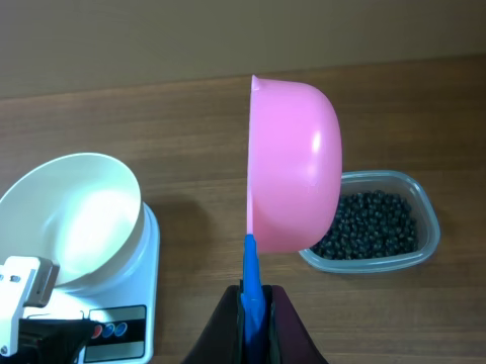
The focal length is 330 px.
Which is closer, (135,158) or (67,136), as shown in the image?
(135,158)

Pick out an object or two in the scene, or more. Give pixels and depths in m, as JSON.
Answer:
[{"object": "small pink scoop", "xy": [292, 166], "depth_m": 0.100}]

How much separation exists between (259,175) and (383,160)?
0.449 m

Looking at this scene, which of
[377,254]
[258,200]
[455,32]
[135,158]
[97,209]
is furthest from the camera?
[455,32]

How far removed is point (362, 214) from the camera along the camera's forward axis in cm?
38.8

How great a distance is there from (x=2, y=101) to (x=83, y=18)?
0.258 metres

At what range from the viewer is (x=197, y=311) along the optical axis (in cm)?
39.6

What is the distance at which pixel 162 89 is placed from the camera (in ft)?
2.031

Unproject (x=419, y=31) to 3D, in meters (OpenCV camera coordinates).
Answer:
(0.314, -0.267, 0.566)

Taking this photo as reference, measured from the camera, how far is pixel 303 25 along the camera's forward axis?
54.5 cm

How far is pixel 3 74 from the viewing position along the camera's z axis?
0.598 m

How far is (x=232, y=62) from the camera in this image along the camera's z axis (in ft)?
1.975

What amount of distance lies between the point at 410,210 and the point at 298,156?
0.349 meters

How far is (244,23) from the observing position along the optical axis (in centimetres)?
54.1

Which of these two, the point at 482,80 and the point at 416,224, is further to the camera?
the point at 482,80

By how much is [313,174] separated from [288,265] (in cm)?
33.6

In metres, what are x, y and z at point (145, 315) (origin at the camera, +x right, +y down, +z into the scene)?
(-0.111, 0.152, 0.378)

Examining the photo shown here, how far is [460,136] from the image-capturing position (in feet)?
1.663
